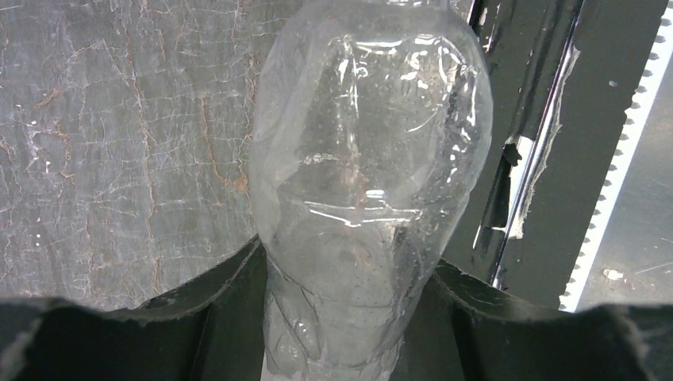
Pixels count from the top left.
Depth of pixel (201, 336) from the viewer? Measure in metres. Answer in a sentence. It's roughly 0.065 metres from the lens.
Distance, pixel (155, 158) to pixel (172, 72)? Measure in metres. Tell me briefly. Best guess: 0.064 metres.
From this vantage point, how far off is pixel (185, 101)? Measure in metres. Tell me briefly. 0.248 metres, roughly.
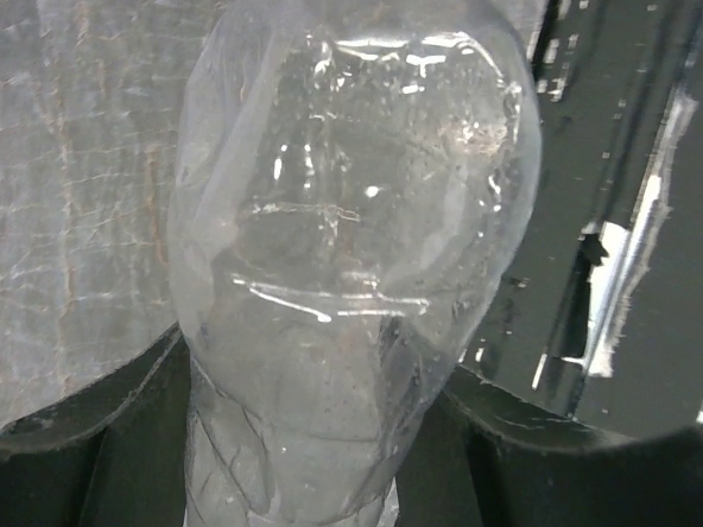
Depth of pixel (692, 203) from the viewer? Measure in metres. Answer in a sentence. It's roughly 0.251 metres from the lens.
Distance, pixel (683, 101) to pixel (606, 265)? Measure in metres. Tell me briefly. Best guess: 0.082 metres.
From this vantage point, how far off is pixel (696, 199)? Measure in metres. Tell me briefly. 0.251 metres, roughly.
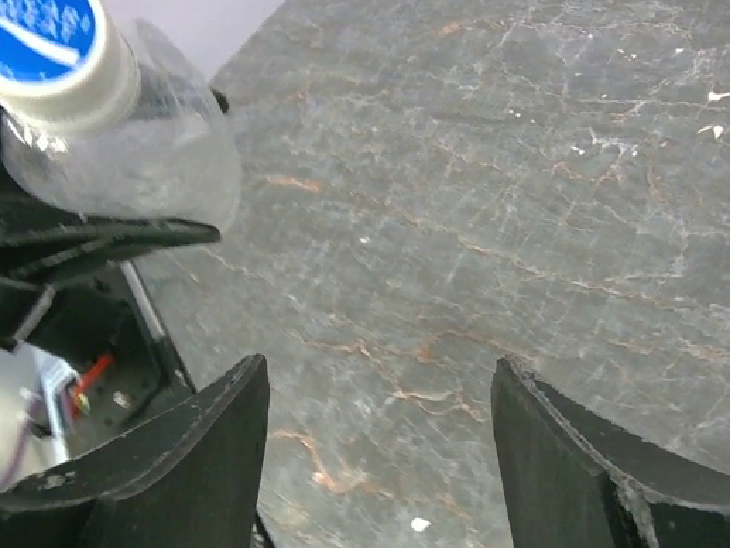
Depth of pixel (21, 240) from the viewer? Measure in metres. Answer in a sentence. It's roughly 0.206 metres from the lens.
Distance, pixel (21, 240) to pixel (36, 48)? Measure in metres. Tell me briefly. Best guess: 0.100 metres.
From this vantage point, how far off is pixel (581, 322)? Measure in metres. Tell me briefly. 0.306 metres, roughly.
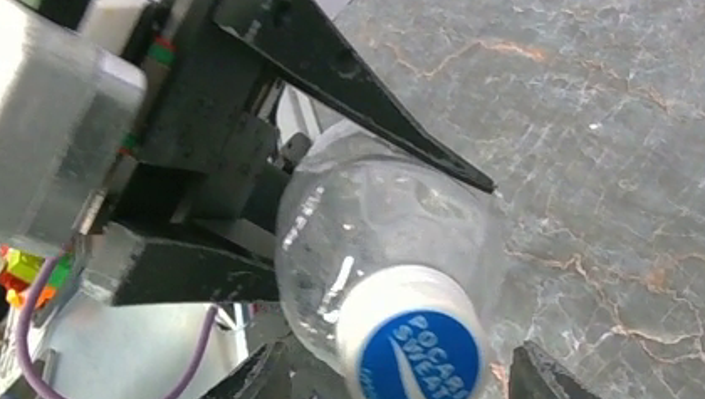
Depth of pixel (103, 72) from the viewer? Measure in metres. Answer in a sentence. It's roughly 0.137 metres from the lens.
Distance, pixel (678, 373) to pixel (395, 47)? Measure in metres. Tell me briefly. Best guess: 0.381 metres.
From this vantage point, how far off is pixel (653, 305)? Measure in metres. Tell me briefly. 0.302 metres, roughly.
